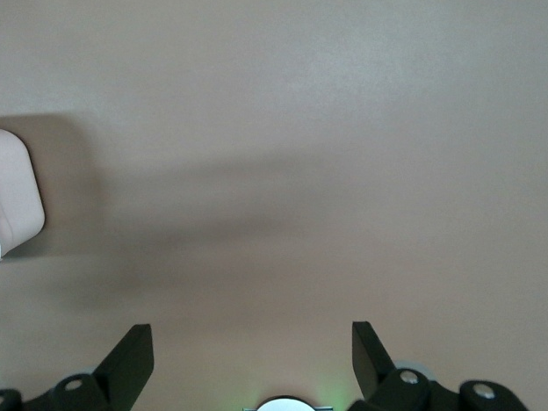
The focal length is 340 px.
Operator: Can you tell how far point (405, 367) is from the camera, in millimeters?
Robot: Close to 656 millimeters.
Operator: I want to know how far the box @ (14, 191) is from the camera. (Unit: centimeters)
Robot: It's roughly 53.0 centimeters from the lens.
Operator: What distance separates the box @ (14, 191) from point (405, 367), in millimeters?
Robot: ~755 millimeters
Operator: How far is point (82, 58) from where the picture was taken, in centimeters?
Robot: About 54.2 centimeters.
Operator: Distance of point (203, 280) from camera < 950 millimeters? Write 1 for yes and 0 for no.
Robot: 1
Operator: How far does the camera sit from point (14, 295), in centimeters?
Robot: The camera is 67.6 centimeters from point (14, 295).
